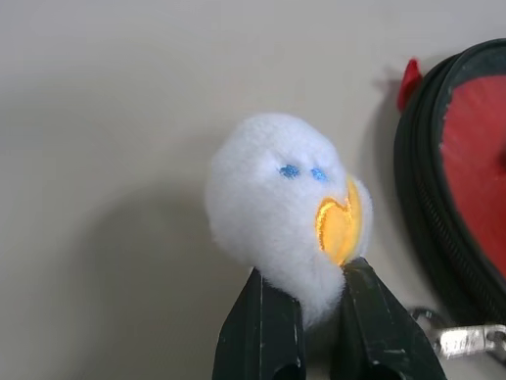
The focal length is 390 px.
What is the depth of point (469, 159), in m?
0.154
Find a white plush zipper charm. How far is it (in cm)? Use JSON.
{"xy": [280, 213], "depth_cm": 7.5}
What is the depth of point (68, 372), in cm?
9.0
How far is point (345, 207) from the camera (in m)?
0.084
